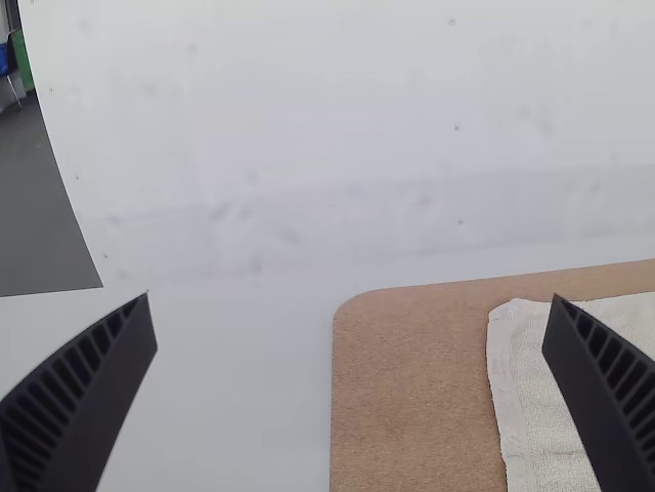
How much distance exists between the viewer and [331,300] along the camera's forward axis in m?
0.473

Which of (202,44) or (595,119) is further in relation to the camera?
(595,119)

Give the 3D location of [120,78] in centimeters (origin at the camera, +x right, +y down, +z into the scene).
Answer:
(-32.0, -24.4, 68.2)

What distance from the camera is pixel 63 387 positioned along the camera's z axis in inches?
3.41

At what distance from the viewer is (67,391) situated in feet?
0.285

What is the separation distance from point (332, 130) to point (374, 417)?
46.4cm

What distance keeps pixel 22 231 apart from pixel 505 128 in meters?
2.368

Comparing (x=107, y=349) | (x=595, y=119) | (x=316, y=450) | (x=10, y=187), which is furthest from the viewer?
(x=10, y=187)

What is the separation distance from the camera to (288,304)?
0.475 meters

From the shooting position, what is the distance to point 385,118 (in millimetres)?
727

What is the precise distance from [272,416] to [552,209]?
58.0 cm

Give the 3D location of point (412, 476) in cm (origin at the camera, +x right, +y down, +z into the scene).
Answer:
(3.7, 13.5, 32.2)

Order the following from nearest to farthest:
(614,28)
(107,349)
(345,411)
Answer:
(107,349) < (345,411) < (614,28)

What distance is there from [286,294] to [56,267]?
185.1cm

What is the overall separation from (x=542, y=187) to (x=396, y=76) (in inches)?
10.68

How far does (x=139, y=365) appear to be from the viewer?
0.118 meters

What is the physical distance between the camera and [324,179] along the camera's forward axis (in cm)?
77.7

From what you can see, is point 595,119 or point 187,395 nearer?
point 187,395

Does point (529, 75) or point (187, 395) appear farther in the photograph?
point (529, 75)

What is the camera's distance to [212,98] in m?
0.706

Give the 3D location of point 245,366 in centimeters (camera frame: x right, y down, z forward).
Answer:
(-8.2, 8.4, 42.0)

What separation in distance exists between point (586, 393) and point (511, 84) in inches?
26.06

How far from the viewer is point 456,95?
0.706 metres
